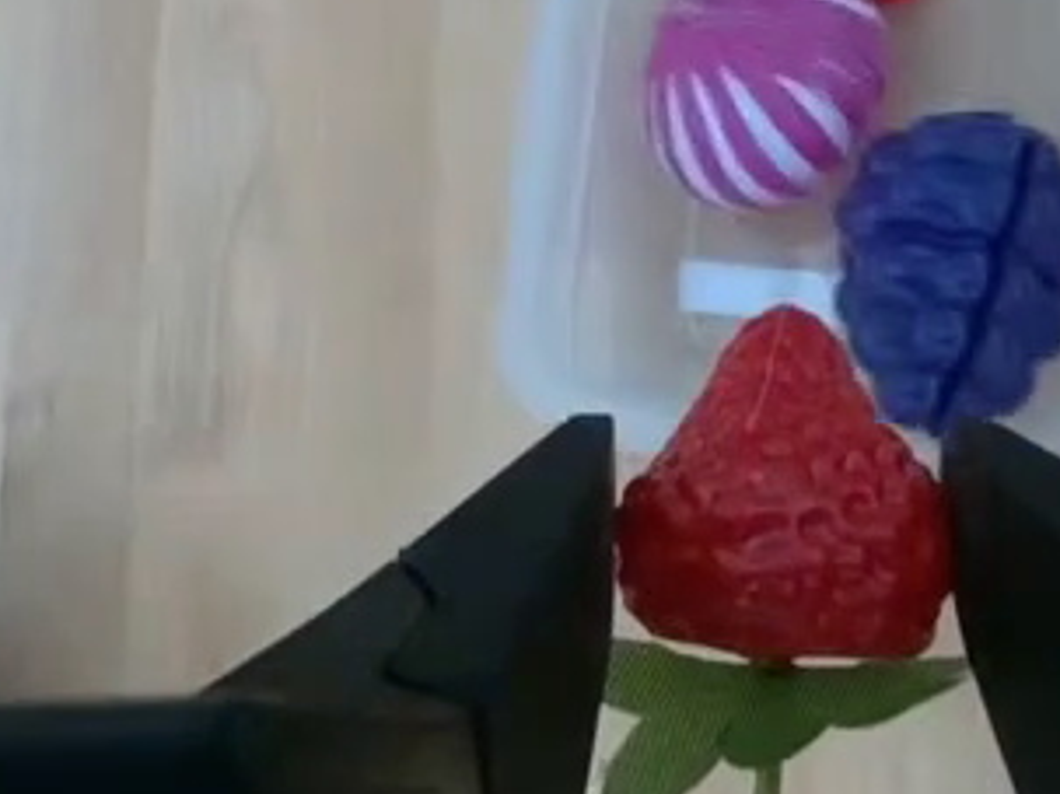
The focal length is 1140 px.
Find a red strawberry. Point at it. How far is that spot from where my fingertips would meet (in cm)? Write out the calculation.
Where the fingertips would meet: pixel (792, 477), depth: about 11.0 cm
Red strawberry: pixel (785, 536), depth: about 9.6 cm
Forward = object depth - fingertip depth = 9.6 - 11.0 = -1.4 cm
Right of the fingertips: about -0.2 cm
Down from the fingertips: about 0.3 cm
Distance = sqrt(forward^2 + right^2 + down^2) = sqrt((-1.4)^2 + (-0.2)^2 + 0.3^2) = 1.4 cm
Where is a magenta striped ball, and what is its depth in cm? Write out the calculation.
Pixel: (767, 64)
Edges: (648, 80), (883, 80)
Size in pixels = 883 - 648 = 235 px
True size: about 4.7 cm
Distance from the camera = focal length * true size / size in pixels = 1140 * 4.7 / 235 = 22.8 cm
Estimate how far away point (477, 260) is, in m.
0.282
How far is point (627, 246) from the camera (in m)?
0.270
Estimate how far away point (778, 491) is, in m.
0.098
